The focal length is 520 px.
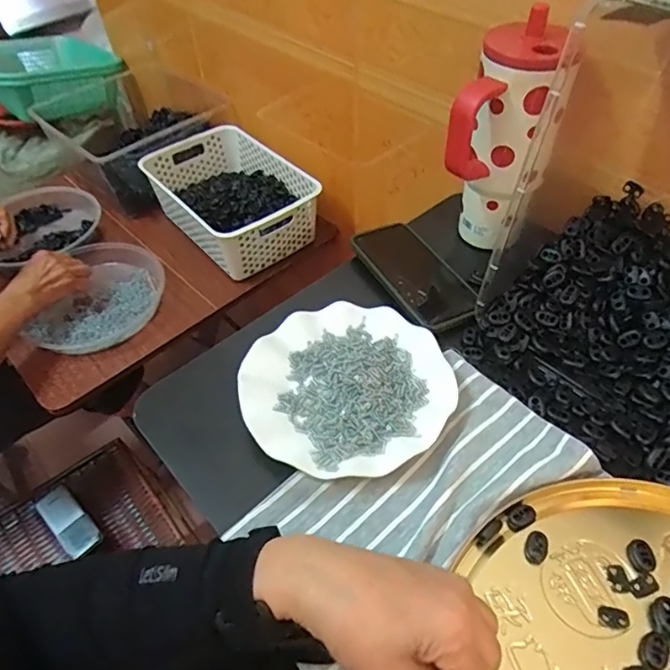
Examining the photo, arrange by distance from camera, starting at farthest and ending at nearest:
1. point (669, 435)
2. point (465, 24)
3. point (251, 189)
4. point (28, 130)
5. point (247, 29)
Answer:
point (28, 130)
point (247, 29)
point (251, 189)
point (465, 24)
point (669, 435)

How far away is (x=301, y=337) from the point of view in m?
0.510

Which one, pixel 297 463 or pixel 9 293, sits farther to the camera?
pixel 9 293

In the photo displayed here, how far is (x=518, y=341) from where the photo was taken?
0.491 m

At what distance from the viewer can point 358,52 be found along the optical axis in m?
0.709

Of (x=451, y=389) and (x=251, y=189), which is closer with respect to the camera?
(x=451, y=389)

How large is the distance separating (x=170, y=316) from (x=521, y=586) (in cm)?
66.2

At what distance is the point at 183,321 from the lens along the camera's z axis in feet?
2.803

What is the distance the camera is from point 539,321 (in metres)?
0.495

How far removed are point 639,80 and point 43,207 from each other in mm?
1034

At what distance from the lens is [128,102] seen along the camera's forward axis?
4.488ft

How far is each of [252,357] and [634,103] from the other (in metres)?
0.422

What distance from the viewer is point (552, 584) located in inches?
14.44

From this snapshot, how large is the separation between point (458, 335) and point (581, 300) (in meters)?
0.118

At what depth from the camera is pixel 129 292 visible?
2.891 ft

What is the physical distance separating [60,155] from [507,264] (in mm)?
1170

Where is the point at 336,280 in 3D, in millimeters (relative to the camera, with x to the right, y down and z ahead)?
(1, -63, 603)

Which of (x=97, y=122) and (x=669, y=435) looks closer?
(x=669, y=435)

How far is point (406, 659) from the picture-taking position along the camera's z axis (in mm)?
274

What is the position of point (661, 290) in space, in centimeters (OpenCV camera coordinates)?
(29.8, -4.0, 47.6)

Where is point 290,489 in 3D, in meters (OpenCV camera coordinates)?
(-0.035, 0.123, 0.414)

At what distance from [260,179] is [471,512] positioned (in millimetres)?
769

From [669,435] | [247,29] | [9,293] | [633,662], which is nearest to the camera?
[633,662]
